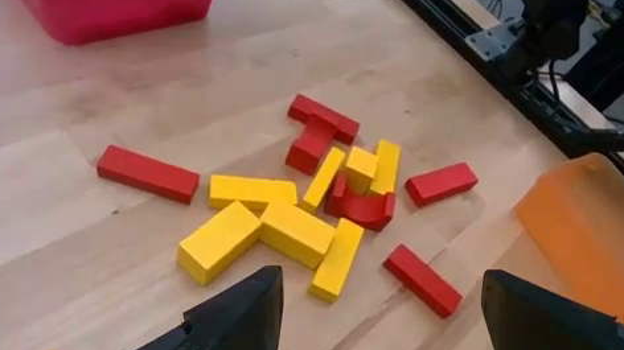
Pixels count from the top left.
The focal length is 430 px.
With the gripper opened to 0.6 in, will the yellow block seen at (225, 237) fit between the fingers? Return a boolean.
false
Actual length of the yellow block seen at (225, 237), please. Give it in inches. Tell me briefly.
It's 2.6 in long.
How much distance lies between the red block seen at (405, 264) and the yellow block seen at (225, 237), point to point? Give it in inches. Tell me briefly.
Just about 6.4 in.
